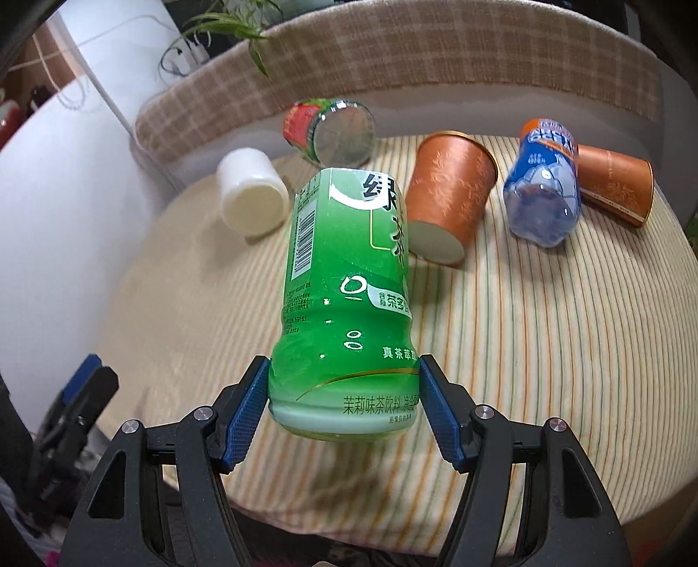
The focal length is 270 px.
Input: Can you tell me whether the green tea bottle or the spot at (302, 489) is closer to the camera? Use a full sentence.
Output: Between the green tea bottle and the spot at (302, 489), the one more in the foreground is the green tea bottle.
Input: Give the pixel coordinates of an orange paper cup.
Output: (449, 201)
Input: Point to a blue-labelled bottle, then give the depth in centimetres.
Output: (545, 187), 13.2 cm
Input: Is the spot at (438, 469) more remote from the camera than the spot at (148, 332)? True or false?
Output: False
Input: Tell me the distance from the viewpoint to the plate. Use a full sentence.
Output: The camera can't see the plate from here.
Input: Find the distance between the spot at (442, 86) and the camera. Use a full sentence.
Output: The spot at (442, 86) is at a depth of 25.3 cm.
